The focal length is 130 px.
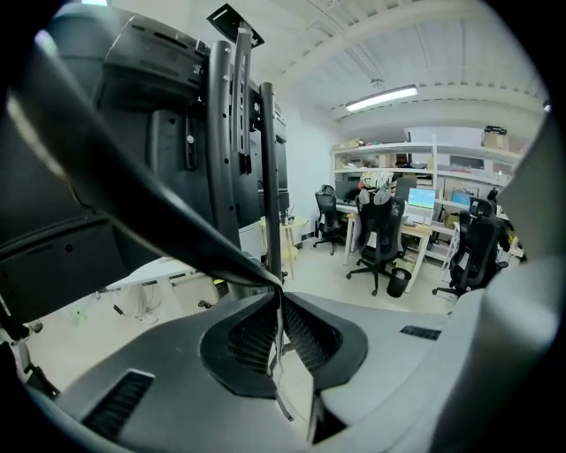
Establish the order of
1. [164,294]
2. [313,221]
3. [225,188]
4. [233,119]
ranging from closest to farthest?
1. [225,188]
2. [233,119]
3. [164,294]
4. [313,221]

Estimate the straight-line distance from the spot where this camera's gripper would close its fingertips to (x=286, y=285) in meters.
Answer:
1.59

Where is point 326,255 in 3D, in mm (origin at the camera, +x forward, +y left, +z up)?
(2172, -779, -540)

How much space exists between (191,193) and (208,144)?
117 millimetres

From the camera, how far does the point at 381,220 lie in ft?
3.81

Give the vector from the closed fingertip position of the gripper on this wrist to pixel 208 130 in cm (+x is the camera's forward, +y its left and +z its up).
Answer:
(9.2, 14.4, 22.8)

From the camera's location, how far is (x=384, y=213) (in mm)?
1112

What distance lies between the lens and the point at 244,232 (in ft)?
4.48

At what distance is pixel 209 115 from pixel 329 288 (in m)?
1.73

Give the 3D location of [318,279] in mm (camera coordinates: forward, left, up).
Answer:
(1615, -488, -718)

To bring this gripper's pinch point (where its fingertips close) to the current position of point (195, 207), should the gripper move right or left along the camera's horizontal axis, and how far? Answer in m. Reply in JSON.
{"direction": "left", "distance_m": 0.205}

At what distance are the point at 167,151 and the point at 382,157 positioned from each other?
328.1 centimetres

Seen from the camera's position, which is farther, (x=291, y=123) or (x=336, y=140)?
(x=336, y=140)

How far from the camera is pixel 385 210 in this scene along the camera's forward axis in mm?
1085

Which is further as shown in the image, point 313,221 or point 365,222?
point 313,221

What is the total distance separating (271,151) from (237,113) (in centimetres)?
15.1

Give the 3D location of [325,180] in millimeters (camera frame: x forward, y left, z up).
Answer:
(2838, -1008, 961)

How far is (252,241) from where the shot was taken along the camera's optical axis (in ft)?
4.79

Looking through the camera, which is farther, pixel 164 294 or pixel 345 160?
pixel 345 160

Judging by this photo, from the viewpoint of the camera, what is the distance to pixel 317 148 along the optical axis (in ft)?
8.14

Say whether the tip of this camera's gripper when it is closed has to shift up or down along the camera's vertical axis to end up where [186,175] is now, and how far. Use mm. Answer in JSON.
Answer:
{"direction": "up", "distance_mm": 159}

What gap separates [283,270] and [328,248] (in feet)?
3.49

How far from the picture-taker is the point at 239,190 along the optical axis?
1.336 ft

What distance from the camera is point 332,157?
2824 millimetres

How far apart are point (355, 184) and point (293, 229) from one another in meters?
1.57

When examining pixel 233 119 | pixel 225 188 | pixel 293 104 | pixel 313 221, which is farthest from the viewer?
pixel 313 221

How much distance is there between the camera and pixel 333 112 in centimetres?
262.1
